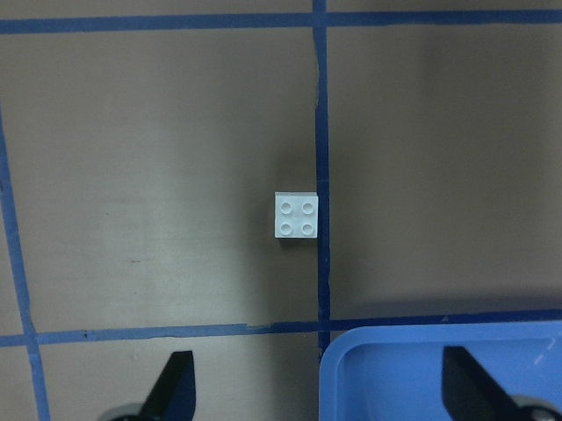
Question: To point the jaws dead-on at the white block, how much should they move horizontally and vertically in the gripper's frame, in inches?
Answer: left: 0.2 in, up: 1.7 in

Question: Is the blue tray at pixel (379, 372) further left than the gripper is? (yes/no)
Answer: no

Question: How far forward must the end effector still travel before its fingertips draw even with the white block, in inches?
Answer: 5.7 in

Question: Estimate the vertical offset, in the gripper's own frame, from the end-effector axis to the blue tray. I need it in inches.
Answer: down: 3.9 in

